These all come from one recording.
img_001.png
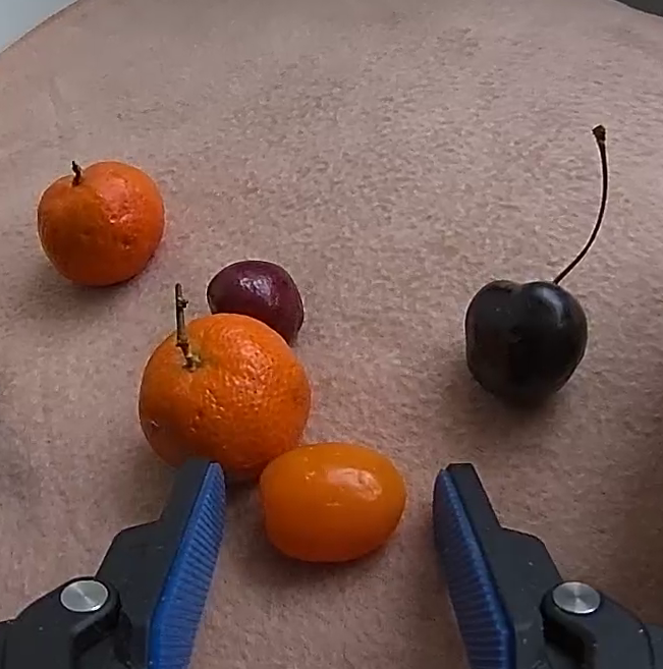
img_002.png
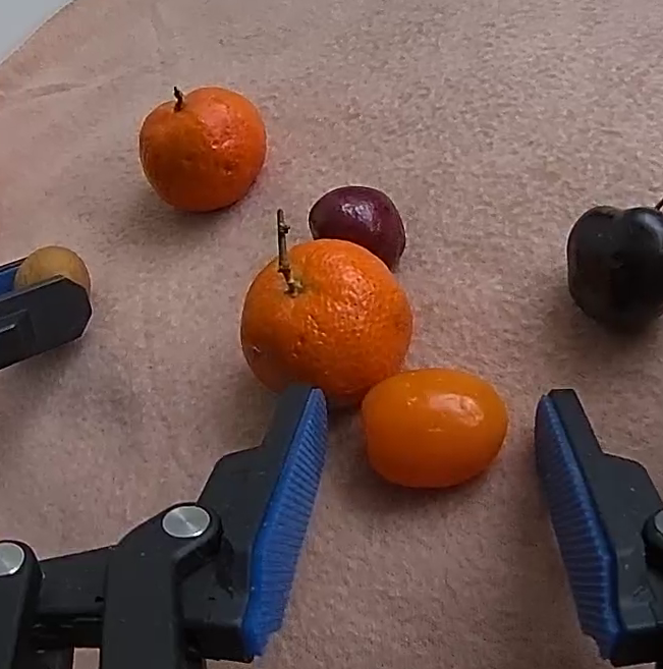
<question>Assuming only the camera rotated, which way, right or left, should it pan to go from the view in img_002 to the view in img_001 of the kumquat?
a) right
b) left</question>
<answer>a</answer>
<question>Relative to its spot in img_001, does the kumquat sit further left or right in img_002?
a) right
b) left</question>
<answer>a</answer>
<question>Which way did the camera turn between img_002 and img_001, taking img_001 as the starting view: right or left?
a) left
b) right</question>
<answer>a</answer>
